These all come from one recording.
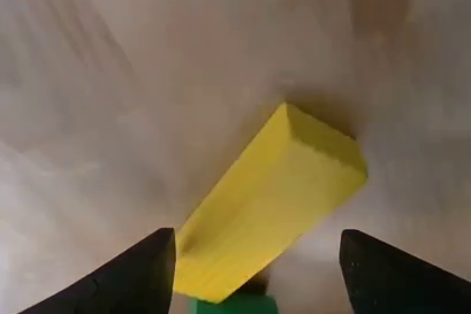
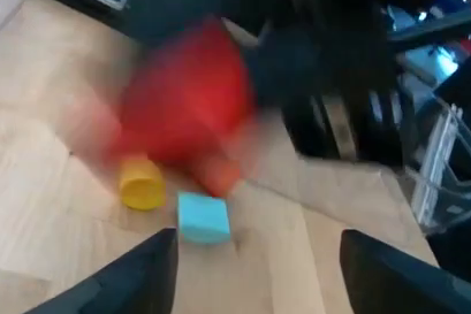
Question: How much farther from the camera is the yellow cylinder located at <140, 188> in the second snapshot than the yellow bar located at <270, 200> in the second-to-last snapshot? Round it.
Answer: 14 centimetres

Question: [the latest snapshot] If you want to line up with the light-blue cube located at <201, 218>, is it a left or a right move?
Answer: left

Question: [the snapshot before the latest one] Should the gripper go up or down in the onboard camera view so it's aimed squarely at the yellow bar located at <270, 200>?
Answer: up

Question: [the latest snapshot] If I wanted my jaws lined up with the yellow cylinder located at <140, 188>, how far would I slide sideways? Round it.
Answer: left 6 centimetres

